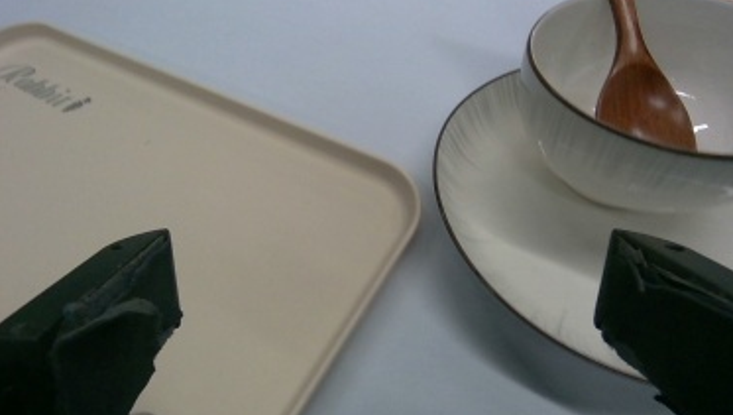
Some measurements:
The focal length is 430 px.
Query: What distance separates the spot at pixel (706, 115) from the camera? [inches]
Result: Approx. 8.3 inches
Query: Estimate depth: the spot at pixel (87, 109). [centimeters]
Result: Approx. 28.9 centimeters
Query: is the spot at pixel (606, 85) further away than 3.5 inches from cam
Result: Yes
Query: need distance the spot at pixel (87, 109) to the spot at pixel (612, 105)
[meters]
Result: Approx. 0.320 meters
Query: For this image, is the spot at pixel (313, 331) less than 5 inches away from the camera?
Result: No
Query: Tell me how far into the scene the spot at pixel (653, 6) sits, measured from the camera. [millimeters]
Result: Approx. 213 millimeters
